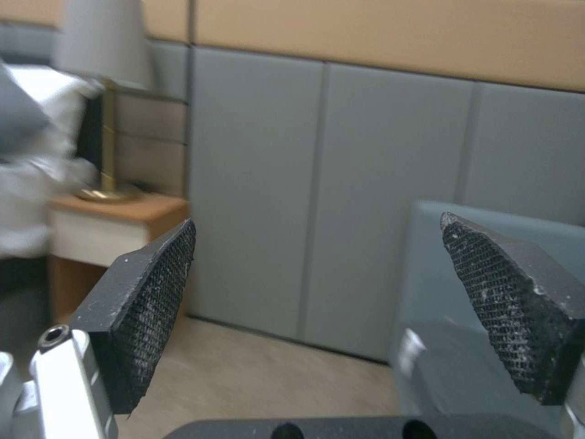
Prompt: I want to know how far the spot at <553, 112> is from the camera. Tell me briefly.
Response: Roughly 0.954 m.

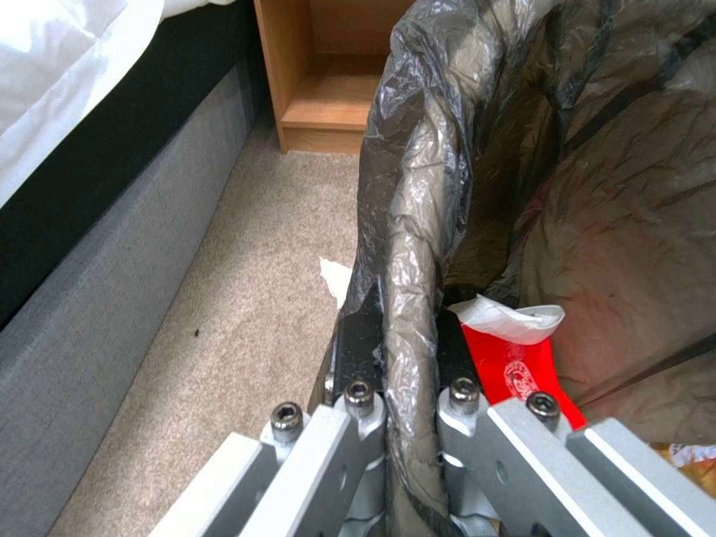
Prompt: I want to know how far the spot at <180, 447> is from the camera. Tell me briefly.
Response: Roughly 0.575 m.

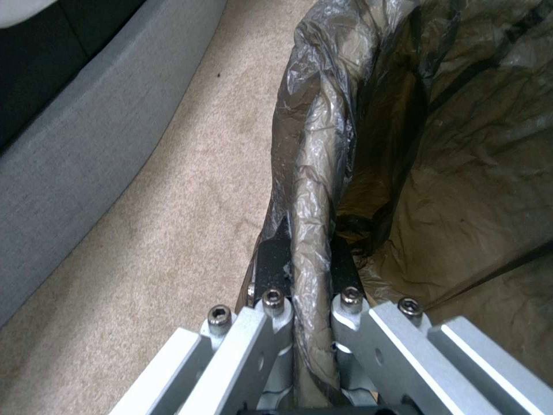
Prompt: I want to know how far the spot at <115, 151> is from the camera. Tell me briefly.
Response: Roughly 0.588 m.

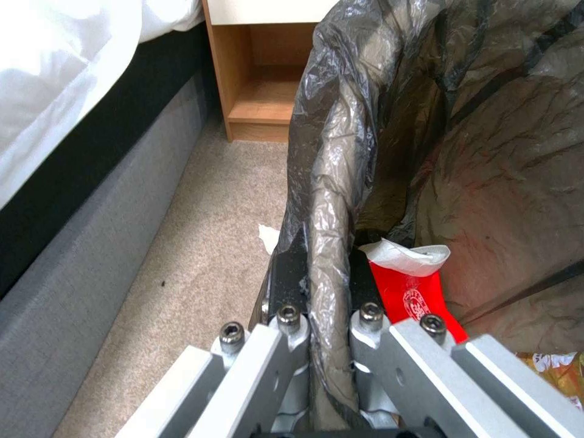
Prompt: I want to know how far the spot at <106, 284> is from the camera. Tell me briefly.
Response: Roughly 0.611 m.

